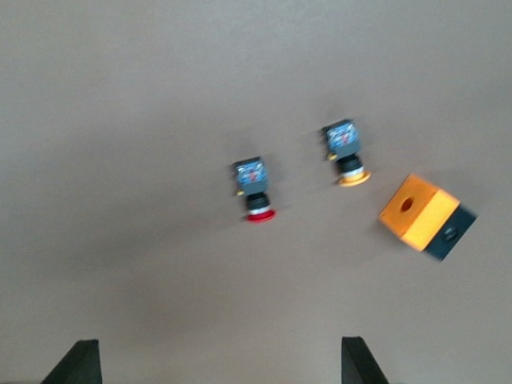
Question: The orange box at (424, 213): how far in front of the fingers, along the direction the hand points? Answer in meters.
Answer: 0.318 m

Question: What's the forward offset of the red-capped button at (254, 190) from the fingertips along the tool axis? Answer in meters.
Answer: 0.344 m

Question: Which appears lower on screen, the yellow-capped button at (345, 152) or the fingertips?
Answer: the fingertips

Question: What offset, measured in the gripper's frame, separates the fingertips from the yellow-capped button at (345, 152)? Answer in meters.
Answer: right by 0.133 m, up by 0.073 m, forward by 0.345 m

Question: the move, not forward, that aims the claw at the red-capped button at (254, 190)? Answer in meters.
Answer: right by 0.022 m, up by 0.027 m

